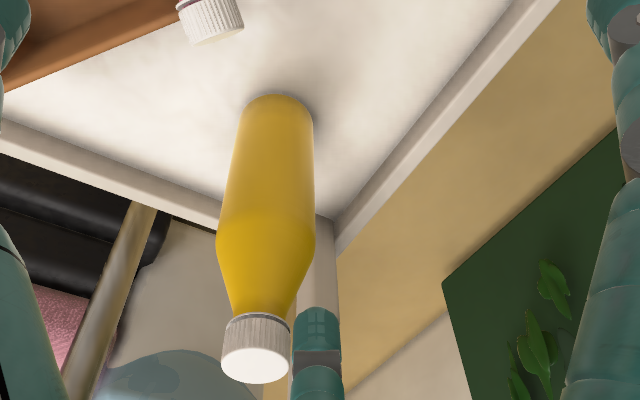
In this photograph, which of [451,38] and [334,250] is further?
[334,250]

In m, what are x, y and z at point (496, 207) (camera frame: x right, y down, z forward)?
(0.558, 0.024, 1.505)

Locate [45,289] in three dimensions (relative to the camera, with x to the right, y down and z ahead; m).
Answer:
(-0.626, 0.204, 1.085)

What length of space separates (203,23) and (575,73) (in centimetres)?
121.9

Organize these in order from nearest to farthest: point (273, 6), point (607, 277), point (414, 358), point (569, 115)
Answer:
point (607, 277) → point (273, 6) → point (569, 115) → point (414, 358)

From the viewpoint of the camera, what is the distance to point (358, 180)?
0.458 meters

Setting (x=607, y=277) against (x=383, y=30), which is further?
(x=383, y=30)

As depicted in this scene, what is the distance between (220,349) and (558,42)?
3.773ft

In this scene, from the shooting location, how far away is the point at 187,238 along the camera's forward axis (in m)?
1.460

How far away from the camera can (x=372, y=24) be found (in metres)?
0.359

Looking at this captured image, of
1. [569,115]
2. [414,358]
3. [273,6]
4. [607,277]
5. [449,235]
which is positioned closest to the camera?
[607,277]

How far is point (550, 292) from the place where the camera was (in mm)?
1164

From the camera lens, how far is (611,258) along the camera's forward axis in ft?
0.206

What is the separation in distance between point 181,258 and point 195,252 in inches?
2.10

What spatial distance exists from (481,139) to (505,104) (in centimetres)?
11.7

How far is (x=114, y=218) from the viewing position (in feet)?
4.023

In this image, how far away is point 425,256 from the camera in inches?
64.89

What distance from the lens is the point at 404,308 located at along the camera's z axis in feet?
6.040

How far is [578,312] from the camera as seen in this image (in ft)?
3.749

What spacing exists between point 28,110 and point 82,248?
0.868 metres

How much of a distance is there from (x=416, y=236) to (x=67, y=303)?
1031 millimetres

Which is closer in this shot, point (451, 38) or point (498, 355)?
point (451, 38)

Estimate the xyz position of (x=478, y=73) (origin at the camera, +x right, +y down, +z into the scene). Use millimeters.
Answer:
(119, -95, 357)
